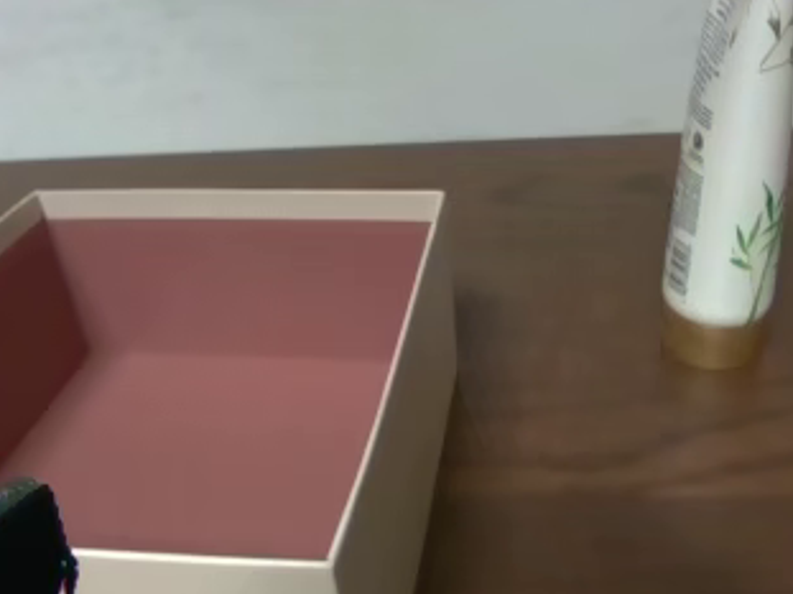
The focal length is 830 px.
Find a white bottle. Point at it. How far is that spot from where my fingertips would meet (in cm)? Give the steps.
Where the fingertips would meet: at (447, 557), depth ≈ 9.5 cm
White bottle: at (738, 128), depth ≈ 31.6 cm
Forward = object depth - fingertip depth = 31.6 - 9.5 = 22.1 cm
Right of the fingertips ≈ 11.1 cm
Down from the fingertips ≈ -8.3 cm
Total distance = sqrt(forward^2 + right^2 + down^2) = sqrt(22.1^2 + 11.1^2 + (-8.3)^2) = 26.1 cm
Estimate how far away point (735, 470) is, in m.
0.321
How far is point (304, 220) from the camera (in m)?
0.352
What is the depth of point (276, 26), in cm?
57.7
